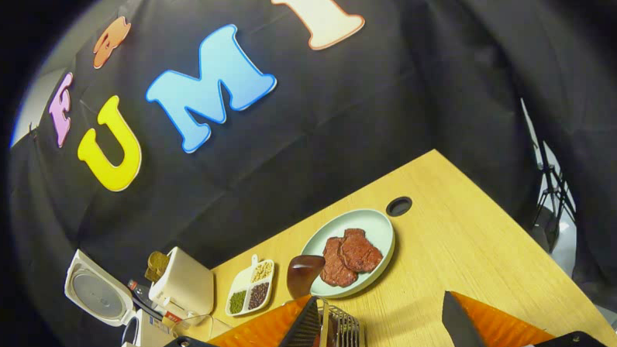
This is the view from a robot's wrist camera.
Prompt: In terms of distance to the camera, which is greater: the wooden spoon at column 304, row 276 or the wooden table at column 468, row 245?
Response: The more distant is the wooden table.

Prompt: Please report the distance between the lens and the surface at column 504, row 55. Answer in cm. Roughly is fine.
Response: It's 36 cm away.

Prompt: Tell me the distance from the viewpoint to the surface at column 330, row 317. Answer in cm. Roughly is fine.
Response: The camera is 23 cm from the surface at column 330, row 317.

